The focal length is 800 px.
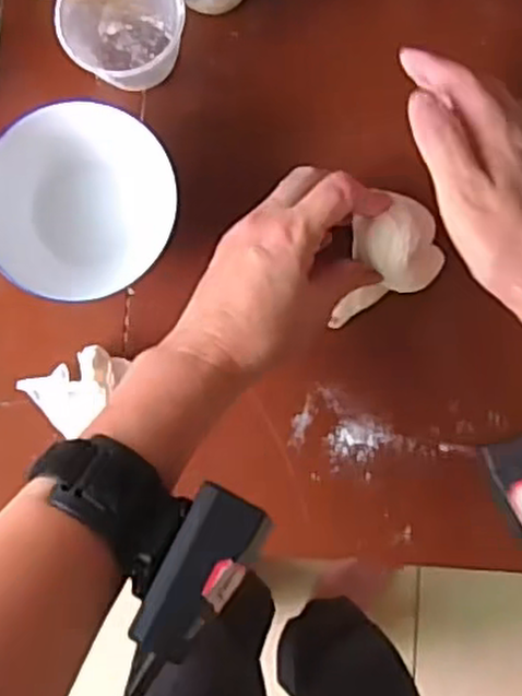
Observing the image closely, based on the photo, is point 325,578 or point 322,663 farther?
point 325,578

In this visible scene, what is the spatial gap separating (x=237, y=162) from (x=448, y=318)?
0.161m

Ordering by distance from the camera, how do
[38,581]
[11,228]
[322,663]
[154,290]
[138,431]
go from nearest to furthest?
[38,581], [138,431], [11,228], [154,290], [322,663]

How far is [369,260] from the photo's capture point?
17.24 inches

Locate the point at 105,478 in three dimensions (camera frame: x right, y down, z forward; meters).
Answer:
(-0.064, 0.052, 0.335)

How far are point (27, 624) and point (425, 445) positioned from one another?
0.833 feet

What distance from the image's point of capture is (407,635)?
49.70 inches

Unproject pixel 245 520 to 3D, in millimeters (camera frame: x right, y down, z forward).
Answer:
(-7, 72, 354)

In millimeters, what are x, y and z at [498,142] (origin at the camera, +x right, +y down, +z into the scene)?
(111, -97, 372)

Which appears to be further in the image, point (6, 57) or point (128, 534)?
point (6, 57)

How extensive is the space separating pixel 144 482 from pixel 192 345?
72 mm

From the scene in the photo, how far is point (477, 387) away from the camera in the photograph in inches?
19.15

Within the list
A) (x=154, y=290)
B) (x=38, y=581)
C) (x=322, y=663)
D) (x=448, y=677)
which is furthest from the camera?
(x=448, y=677)

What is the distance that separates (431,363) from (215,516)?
0.629 feet

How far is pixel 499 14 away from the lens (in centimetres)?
58.6

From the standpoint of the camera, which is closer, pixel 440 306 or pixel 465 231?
pixel 465 231

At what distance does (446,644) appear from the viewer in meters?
1.253

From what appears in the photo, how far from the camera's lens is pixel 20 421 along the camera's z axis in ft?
1.581

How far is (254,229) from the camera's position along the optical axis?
40.9 cm

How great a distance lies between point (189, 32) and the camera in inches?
19.04

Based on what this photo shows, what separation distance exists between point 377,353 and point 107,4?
0.269 metres

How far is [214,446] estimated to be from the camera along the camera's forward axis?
476 millimetres

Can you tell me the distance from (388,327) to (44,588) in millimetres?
248
